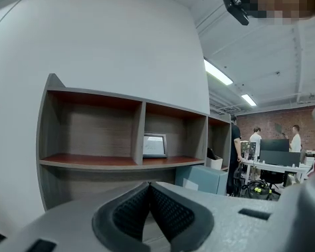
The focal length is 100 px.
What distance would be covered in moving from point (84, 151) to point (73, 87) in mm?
266

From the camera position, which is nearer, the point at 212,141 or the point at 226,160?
the point at 226,160

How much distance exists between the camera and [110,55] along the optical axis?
1.315 ft

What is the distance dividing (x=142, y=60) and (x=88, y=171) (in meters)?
0.581

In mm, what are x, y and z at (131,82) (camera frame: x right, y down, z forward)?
(-118, -202, 437)

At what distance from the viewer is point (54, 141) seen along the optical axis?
0.773 ft

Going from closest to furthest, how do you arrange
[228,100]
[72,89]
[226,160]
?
[72,89] < [226,160] < [228,100]

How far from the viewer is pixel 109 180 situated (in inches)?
13.61

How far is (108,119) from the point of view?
373 mm

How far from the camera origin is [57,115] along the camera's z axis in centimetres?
25.5

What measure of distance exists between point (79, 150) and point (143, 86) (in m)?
0.398

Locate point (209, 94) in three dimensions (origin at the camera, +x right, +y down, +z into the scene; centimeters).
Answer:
(171.8, -105.8, 311.5)

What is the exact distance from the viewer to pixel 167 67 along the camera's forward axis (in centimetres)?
54.6

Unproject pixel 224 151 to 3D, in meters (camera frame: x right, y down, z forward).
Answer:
(0.421, 0.153, 0.558)

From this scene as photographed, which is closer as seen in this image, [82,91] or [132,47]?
[82,91]

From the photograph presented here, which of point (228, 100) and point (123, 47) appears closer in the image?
point (123, 47)

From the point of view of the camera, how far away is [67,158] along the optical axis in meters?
0.234

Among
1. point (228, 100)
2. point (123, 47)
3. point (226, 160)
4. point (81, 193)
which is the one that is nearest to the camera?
point (81, 193)

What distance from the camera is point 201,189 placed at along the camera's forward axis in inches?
12.92

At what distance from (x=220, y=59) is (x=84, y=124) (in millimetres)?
2565

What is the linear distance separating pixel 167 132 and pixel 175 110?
0.132 m

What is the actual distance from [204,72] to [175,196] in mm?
875

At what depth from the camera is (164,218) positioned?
73 millimetres
